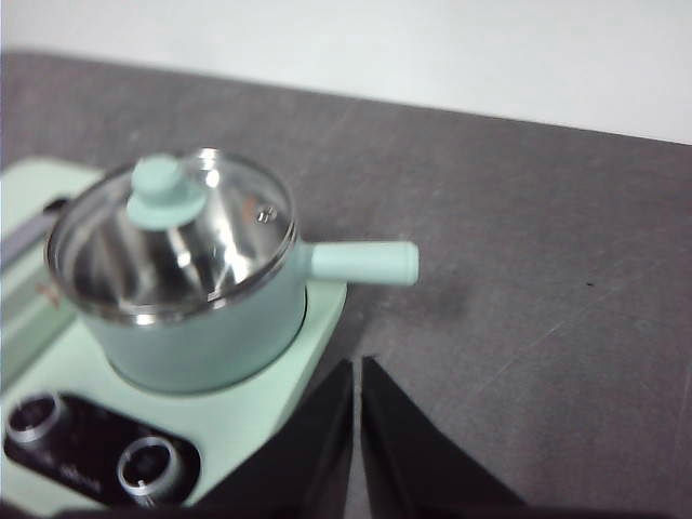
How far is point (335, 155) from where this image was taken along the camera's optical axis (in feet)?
2.100

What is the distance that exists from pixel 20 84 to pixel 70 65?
9.2cm

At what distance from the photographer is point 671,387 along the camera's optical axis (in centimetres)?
39.4

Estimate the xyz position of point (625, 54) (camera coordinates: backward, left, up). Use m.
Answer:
(-0.587, -0.325, 0.244)

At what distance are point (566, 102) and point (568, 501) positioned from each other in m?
0.509

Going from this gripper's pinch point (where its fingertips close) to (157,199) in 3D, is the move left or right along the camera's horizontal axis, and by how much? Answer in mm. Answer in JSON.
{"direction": "left", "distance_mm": 117}

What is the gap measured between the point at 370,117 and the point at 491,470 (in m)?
0.512

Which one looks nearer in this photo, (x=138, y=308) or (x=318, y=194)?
(x=138, y=308)

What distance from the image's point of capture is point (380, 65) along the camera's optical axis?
714 millimetres

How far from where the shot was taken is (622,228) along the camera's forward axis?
528 mm

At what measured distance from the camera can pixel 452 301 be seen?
0.462 m

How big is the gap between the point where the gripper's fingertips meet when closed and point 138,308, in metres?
0.191

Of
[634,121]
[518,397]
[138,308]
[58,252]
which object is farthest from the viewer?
[634,121]

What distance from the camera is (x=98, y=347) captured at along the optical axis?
36.1 centimetres

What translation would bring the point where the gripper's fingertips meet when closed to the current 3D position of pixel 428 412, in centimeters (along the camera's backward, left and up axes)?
(-25.9, -5.7, -9.2)

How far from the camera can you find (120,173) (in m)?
0.354

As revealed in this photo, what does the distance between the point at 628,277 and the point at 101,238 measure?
0.467 metres

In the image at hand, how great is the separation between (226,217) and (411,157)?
360mm

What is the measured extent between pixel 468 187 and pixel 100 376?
0.431 meters

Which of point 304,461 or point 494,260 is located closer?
point 304,461

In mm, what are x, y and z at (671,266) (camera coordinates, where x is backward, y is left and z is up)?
(-488, -316, -9)

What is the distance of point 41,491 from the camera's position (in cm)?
28.9

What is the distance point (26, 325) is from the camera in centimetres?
34.5

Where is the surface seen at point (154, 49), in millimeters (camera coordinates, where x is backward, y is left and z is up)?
(-842, 344, 359)

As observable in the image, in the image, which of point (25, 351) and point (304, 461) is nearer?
point (304, 461)

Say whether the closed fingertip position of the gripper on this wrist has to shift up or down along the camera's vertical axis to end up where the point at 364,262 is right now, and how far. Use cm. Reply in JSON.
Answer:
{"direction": "up", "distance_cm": 2.7}

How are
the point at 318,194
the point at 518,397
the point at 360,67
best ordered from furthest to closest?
the point at 360,67
the point at 318,194
the point at 518,397
